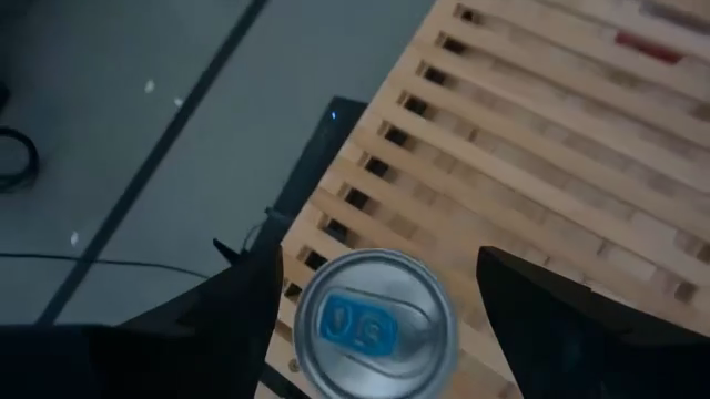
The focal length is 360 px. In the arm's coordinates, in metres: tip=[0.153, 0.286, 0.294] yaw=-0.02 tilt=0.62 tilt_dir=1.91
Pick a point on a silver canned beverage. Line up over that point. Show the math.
Silver canned beverage: pixel (375, 334)
Where the gripper would land: (393, 266)
Error right in the picture ≈ -0.006 m
Error up in the picture ≈ -0.021 m
Picture right, in the arm's axes = (cos(yaw), sin(yaw)) = (cos(-0.02), sin(-0.02)) = (1.000, -0.020)
Picture up, in the arm's axes = (-sin(yaw), cos(yaw)) = (0.020, 1.000)
Move = error right · picture right + error up · picture up = -0.006 · (1.000, -0.020) + (-0.021) · (0.020, 1.000) = (-0.006, -0.021) m
New position = tip + move = (0.153, 0.286) + (-0.006, -0.021) = (0.147, 0.265) m
Distance to move = √((-0.006)² + (-0.021)²) = 0.022 m
Lined up already (within 0.02 m)? 0.022 ≥ 0.02, so no
